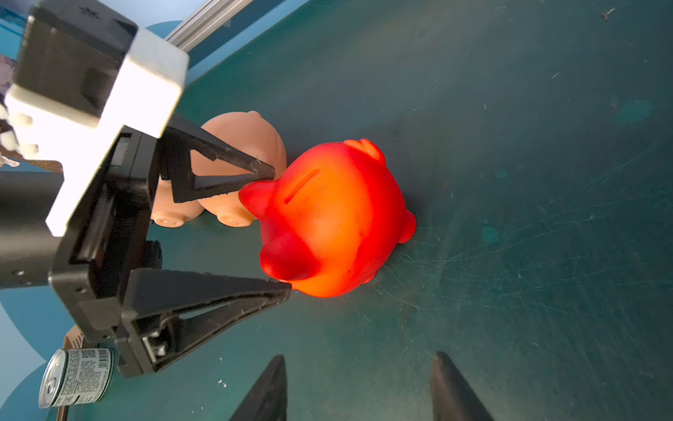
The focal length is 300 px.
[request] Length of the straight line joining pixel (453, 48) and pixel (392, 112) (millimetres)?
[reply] They're about 81 mm apart.
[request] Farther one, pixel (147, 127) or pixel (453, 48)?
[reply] I think pixel (453, 48).
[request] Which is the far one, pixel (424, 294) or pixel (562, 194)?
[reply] Pixel (424, 294) is farther.
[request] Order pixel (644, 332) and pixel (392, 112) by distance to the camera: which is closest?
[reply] Going with pixel (644, 332).
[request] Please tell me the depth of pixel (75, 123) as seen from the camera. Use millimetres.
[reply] 124 mm.
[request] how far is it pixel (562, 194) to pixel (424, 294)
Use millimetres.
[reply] Somewhere around 118 mm.
